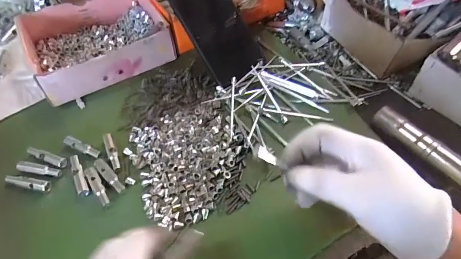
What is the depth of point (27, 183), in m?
0.346
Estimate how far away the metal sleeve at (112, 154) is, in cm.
36.9
